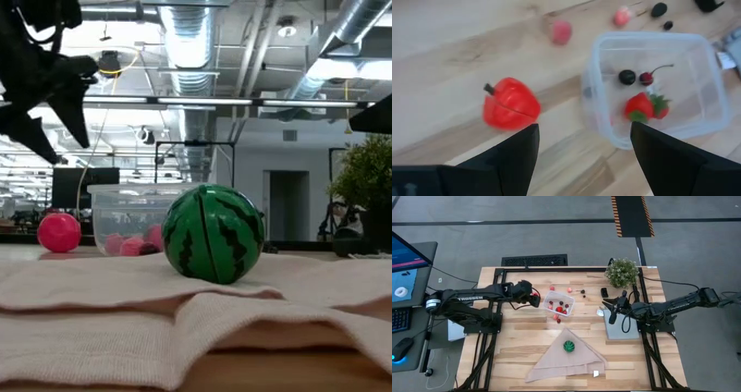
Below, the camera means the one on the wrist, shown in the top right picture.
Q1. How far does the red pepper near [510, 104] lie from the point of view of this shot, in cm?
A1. about 17.6cm

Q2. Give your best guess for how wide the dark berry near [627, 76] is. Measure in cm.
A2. about 2.4cm

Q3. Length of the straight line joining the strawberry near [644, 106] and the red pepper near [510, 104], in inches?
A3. about 6.7in

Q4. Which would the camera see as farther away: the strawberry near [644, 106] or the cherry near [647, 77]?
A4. the cherry

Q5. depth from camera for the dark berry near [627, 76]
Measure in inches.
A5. about 10.2in

